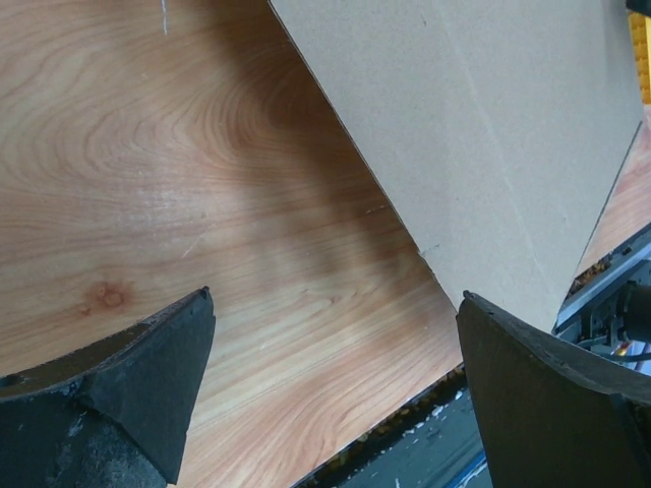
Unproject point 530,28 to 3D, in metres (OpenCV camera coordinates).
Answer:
(0.093, -0.098, 0.196)

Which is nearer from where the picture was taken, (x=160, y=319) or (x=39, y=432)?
(x=39, y=432)

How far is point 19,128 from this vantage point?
0.430 ft

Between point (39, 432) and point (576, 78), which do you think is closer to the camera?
point (39, 432)

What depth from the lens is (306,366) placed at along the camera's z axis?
0.21 m

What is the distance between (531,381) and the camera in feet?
0.30

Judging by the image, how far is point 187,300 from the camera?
5.06 inches

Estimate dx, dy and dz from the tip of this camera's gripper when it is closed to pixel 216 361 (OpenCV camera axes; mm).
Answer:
(-47, 28, 28)

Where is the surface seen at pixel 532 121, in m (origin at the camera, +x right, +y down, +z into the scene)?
(0.097, -0.058, 0.203)

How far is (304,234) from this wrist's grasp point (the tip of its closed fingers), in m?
0.06

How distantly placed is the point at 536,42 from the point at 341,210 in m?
0.12

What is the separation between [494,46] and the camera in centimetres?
17.8

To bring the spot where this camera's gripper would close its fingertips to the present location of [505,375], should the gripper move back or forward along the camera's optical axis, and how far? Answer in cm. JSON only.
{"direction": "back", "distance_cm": 4.3}

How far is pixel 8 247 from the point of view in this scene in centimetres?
13.2

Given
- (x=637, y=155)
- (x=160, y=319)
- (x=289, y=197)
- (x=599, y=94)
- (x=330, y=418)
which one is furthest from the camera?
(x=637, y=155)

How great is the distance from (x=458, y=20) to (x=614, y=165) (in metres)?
0.19

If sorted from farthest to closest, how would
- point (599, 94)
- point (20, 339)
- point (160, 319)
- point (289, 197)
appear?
point (599, 94), point (289, 197), point (20, 339), point (160, 319)

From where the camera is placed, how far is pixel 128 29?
0.483ft

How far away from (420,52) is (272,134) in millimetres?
69

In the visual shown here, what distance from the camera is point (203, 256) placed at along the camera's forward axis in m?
0.17

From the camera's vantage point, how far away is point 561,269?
0.24 m

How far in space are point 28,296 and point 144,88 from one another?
0.08 metres

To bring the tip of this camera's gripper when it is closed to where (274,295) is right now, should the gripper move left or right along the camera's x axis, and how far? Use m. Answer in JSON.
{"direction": "left", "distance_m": 0.026}

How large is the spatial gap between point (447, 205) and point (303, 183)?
66mm

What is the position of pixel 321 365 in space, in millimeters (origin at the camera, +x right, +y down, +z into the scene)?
(-2, 59, 213)

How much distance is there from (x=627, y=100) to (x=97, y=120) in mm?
319

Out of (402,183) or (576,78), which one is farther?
(576,78)
